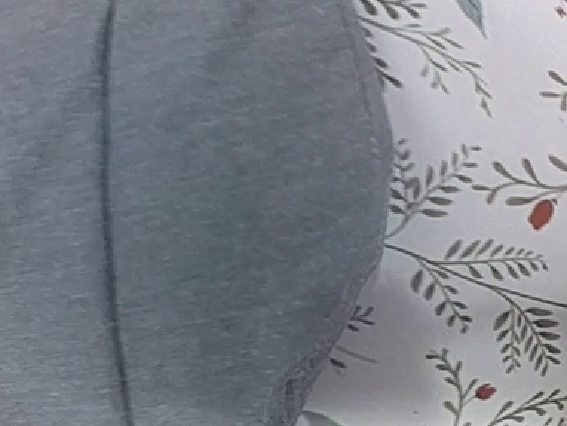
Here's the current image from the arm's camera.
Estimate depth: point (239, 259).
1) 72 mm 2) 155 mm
2

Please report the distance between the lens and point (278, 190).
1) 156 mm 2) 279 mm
1

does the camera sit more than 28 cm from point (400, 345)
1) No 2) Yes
1

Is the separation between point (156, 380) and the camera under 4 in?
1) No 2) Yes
1

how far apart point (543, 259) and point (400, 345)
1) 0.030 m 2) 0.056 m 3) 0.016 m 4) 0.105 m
2

